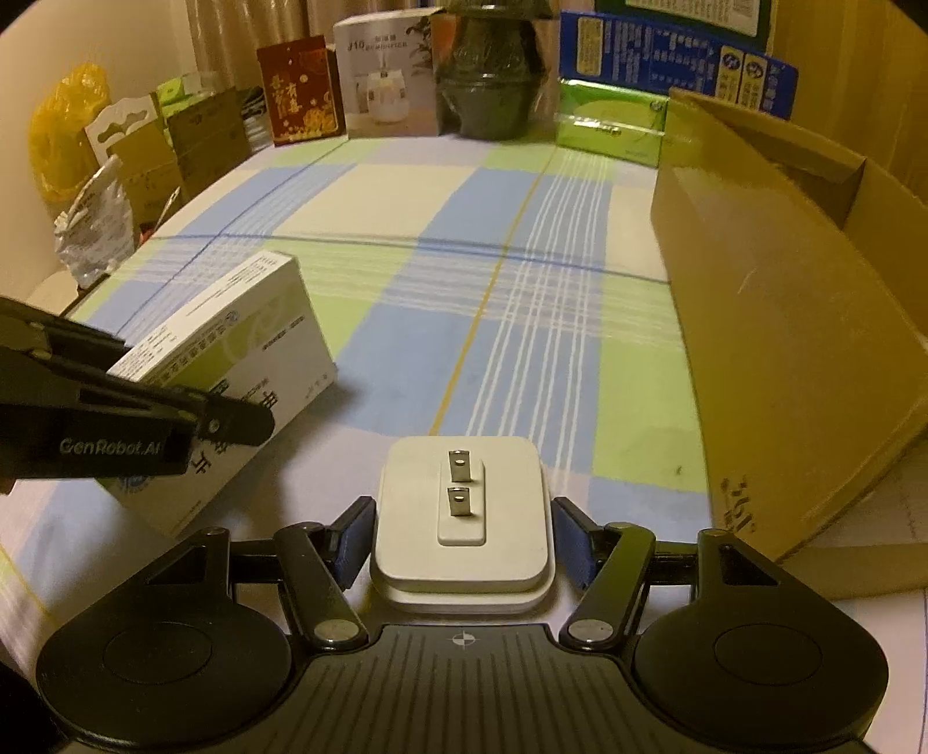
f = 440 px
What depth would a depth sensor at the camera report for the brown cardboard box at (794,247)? roughly 105 millimetres
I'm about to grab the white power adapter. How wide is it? roughly 50 millimetres
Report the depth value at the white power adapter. roughly 117 millimetres
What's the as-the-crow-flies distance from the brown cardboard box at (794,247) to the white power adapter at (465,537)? roughly 140 millimetres
